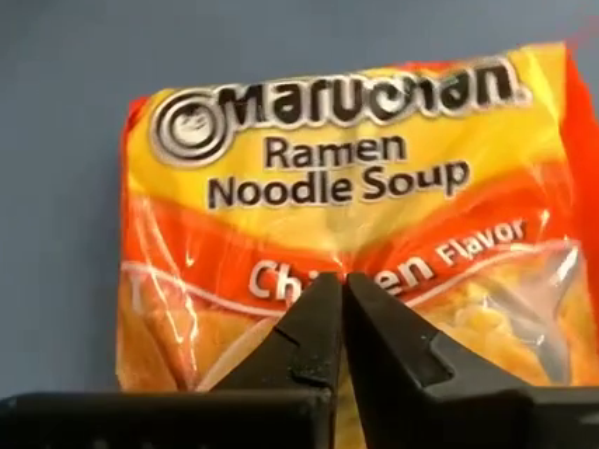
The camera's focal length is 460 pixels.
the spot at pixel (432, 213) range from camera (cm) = 11.1
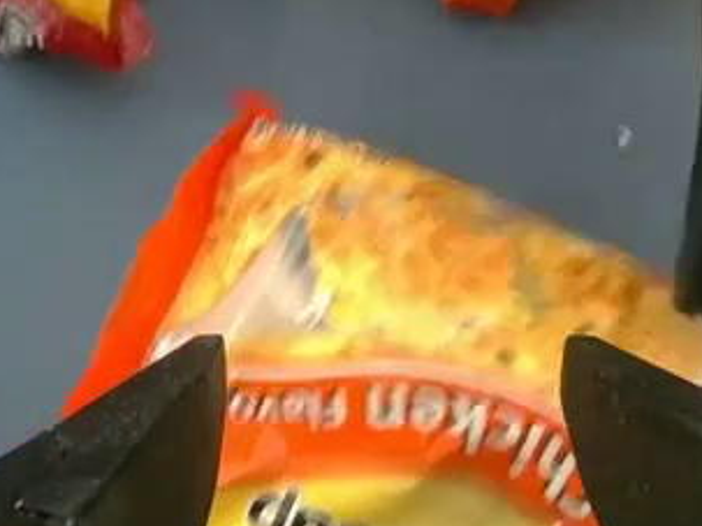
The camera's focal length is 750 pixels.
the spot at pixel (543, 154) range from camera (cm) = 19.6
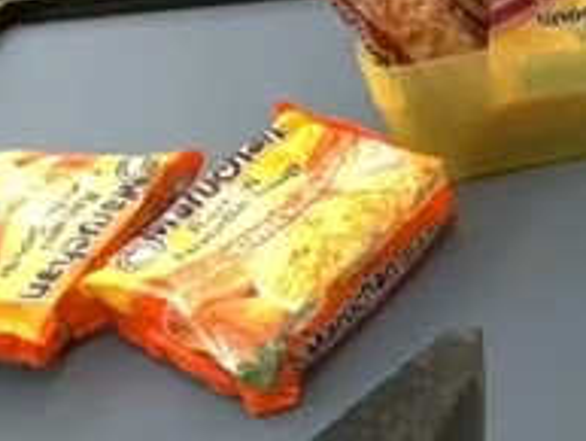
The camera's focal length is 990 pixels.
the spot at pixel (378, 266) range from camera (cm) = 38.3
